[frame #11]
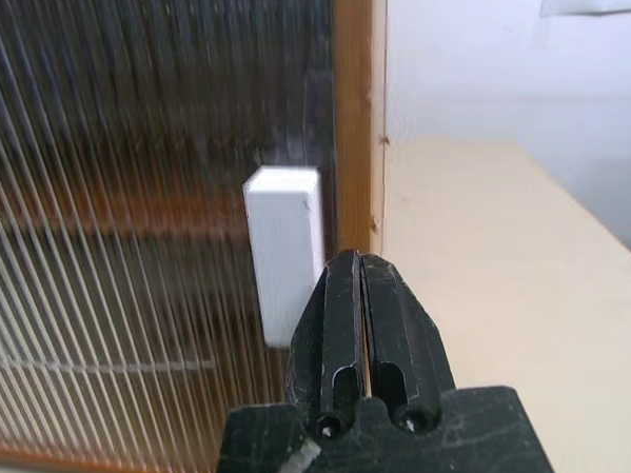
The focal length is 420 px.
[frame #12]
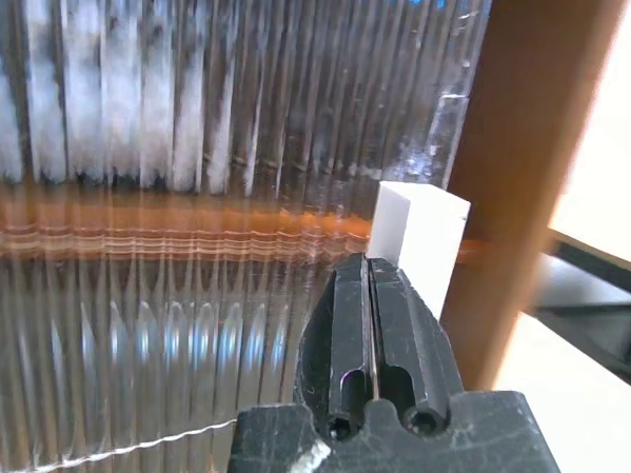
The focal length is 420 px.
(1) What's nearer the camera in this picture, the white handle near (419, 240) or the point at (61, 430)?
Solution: white handle near (419, 240)
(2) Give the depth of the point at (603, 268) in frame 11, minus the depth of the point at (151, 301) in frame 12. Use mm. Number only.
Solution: 260
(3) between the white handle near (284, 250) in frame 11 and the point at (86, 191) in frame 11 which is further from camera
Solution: point at (86, 191) in frame 11
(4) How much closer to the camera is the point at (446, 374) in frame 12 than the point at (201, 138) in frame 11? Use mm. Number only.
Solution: 57
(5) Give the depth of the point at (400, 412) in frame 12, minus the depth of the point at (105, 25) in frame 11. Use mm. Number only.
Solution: -50
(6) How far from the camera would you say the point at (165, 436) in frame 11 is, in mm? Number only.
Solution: 190
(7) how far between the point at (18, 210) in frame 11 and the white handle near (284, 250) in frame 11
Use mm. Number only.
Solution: 106
